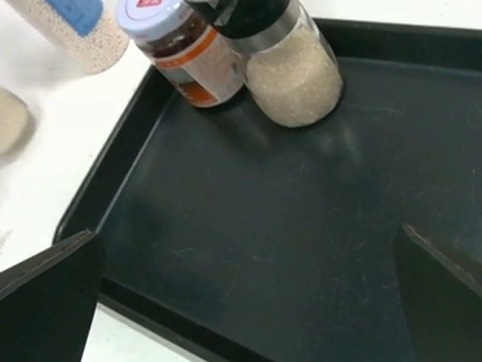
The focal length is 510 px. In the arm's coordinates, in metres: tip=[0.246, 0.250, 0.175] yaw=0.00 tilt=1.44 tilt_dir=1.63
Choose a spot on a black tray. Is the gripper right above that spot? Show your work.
Black tray: pixel (246, 230)
Going straight down, the gripper lands at: (375, 351)
Gap right in the picture ≈ -0.075 m
Gap up in the picture ≈ 0.084 m
Picture right, in the arm's axes = (cos(yaw), sin(yaw)) = (cos(0.00), sin(0.00)) = (1.000, 0.000)
Picture up, in the arm's axes = (-sin(yaw), cos(yaw)) = (0.000, 1.000)
Move = gap right × picture right + gap up × picture up = -0.075 × (1.000, 0.000) + 0.084 × (0.000, 1.000) = (-0.075, 0.084) m
Target = tip + move = (0.246, 0.250) + (-0.075, 0.084) = (0.171, 0.334) m
Distance to move = √((-0.075)² + 0.084²) = 0.113 m
Lined up (within 0.02 m)? 0.113 ≥ 0.02, so no
